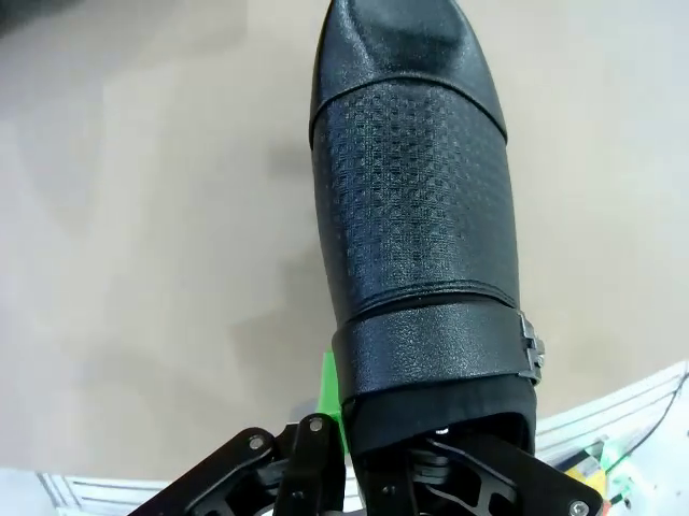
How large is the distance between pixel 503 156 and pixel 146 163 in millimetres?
189

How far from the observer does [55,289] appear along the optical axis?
212 mm

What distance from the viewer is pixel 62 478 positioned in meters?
0.389

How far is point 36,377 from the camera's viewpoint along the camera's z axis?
22.2cm

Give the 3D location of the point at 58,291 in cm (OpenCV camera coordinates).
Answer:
(-19.3, 1.8, 21.3)

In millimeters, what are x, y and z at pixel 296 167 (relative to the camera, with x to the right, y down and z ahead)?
(-28, -54, 213)

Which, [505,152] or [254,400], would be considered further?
[254,400]

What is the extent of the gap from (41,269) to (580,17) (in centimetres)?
41.8

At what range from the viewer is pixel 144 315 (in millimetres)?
222

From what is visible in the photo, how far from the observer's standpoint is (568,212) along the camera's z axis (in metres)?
0.235

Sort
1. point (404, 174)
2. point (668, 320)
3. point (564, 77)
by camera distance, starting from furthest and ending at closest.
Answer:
point (668, 320) → point (564, 77) → point (404, 174)

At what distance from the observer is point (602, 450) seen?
1.464 feet

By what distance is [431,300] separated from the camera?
0.107 meters

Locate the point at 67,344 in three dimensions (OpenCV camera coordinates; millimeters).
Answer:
(-195, 56, 220)

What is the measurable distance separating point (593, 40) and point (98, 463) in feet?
1.639

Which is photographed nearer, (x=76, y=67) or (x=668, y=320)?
(x=76, y=67)

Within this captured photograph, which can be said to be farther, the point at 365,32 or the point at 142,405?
the point at 142,405

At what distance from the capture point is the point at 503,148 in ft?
0.433

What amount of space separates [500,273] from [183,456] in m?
0.251

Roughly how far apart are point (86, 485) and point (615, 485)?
0.784 metres

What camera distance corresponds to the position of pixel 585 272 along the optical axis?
24.5 centimetres

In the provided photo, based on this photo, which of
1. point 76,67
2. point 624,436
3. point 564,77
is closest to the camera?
point 76,67

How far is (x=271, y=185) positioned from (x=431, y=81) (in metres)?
0.119
